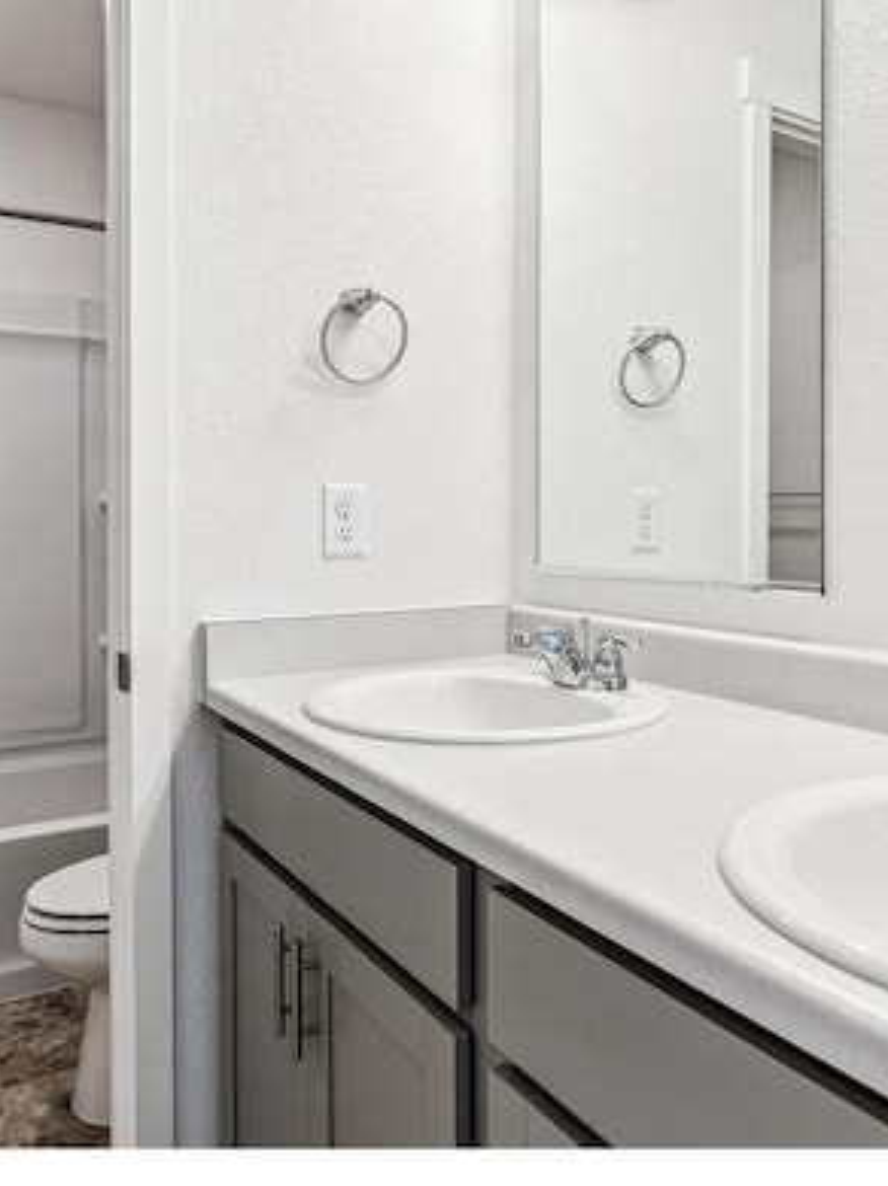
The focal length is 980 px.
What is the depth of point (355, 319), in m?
1.509
